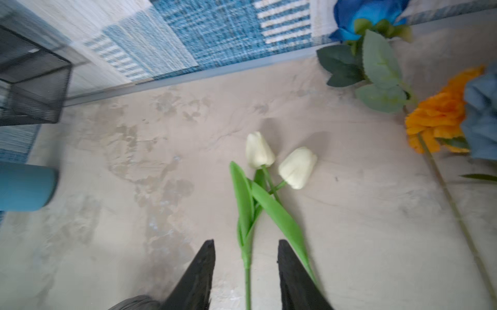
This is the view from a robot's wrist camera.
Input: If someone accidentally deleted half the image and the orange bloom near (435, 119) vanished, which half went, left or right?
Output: right
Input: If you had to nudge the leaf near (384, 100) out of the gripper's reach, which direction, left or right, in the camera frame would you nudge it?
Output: right
